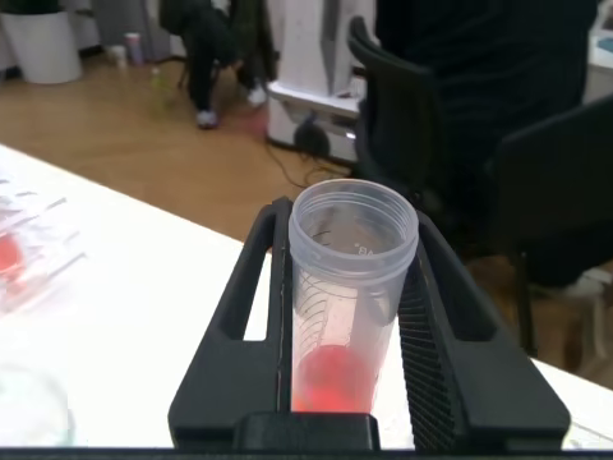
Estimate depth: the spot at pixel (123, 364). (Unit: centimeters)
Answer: About 30.7 cm.
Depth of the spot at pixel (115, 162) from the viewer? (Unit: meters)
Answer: 1.929 m or so.
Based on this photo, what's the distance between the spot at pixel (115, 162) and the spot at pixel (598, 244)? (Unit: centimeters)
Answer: Somewhere around 188.7 cm.
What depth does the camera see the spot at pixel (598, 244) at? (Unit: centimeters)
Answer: Estimated at 102.0 cm.
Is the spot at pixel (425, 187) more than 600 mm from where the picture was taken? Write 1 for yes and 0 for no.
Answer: 1
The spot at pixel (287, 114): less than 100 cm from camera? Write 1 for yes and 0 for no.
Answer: 0
